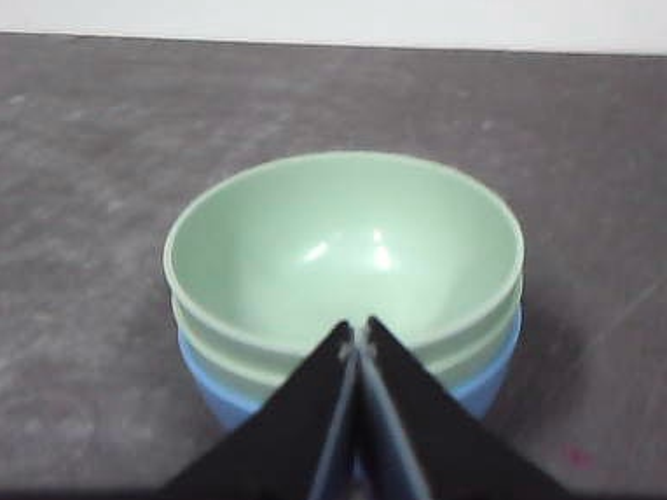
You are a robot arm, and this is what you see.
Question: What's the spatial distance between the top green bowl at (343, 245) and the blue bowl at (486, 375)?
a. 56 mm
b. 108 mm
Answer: b. 108 mm

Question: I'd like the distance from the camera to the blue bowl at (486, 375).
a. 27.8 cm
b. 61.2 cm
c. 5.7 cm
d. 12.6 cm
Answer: a. 27.8 cm

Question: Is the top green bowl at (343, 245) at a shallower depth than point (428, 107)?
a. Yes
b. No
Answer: a. Yes

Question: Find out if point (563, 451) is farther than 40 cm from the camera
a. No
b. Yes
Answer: a. No

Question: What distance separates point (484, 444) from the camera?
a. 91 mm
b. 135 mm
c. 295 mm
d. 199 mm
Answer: a. 91 mm

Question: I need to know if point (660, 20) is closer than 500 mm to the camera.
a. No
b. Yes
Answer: a. No

